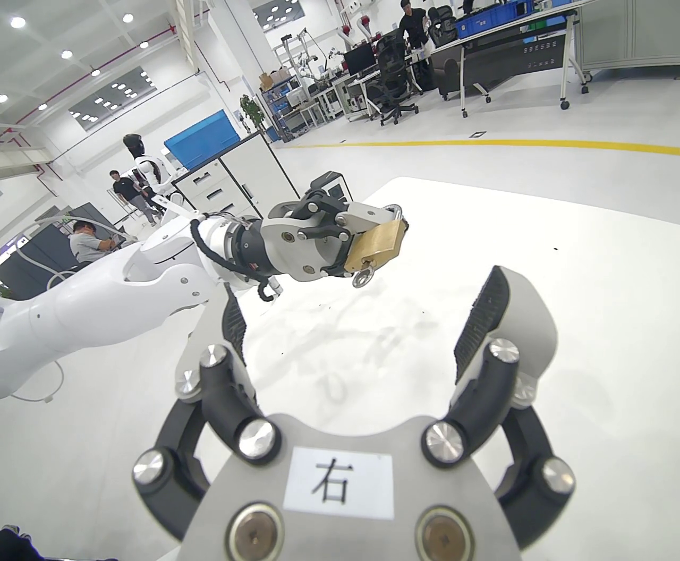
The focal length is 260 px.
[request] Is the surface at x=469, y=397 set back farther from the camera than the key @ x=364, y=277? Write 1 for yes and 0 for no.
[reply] 0
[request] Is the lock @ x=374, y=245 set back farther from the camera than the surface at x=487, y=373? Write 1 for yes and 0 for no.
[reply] 1
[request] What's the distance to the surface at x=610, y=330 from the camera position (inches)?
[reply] ~8.3 in
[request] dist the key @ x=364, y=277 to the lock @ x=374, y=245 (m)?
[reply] ~0.030 m
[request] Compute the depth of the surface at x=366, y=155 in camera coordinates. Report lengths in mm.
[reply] ~3433 mm
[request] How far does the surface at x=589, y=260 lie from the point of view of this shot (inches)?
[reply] ~10.5 in
